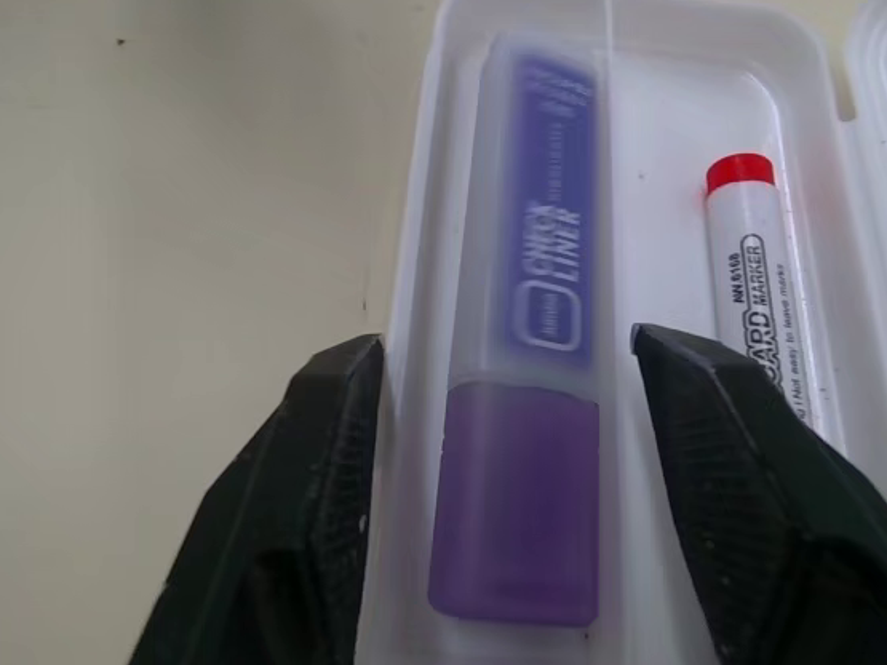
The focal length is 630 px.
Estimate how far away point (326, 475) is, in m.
0.066
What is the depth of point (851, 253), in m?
0.128
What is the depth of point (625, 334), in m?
0.123
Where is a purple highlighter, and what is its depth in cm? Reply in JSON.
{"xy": [513, 557], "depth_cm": 9.2}
